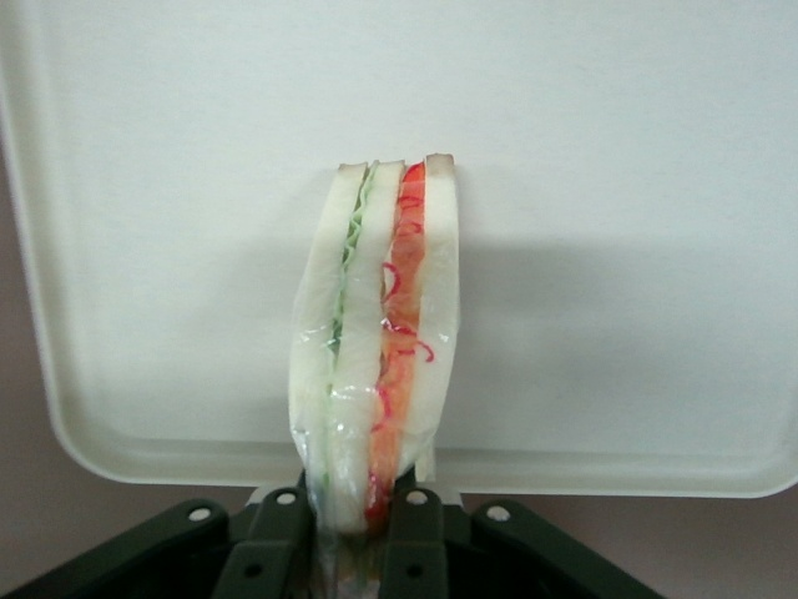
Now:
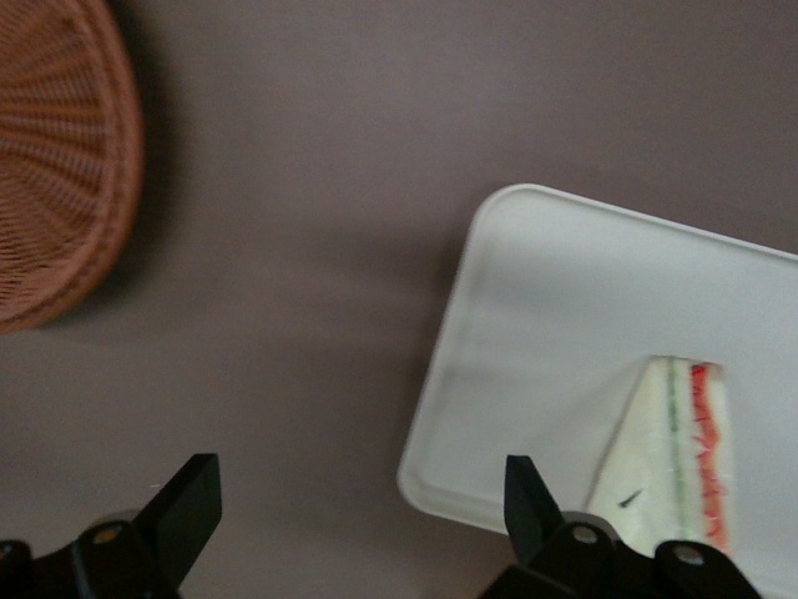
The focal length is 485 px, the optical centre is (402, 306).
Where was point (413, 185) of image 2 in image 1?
out of view
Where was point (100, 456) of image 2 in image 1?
out of view
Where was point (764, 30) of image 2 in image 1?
out of view
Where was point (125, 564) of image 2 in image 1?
on the gripper
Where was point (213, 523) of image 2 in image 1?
on the gripper
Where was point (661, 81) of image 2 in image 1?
out of view
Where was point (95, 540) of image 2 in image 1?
on the gripper
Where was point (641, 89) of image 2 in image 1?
out of view
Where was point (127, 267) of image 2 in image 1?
out of view
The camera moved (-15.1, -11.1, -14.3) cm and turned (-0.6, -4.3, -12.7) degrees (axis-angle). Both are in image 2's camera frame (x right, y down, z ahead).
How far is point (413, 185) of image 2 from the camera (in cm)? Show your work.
Same point in image 1: out of view, so can't triangulate
Depth ≈ 32.4 cm
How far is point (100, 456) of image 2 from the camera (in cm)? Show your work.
Same point in image 1: out of view, so can't triangulate
Depth ≈ 41.8 cm
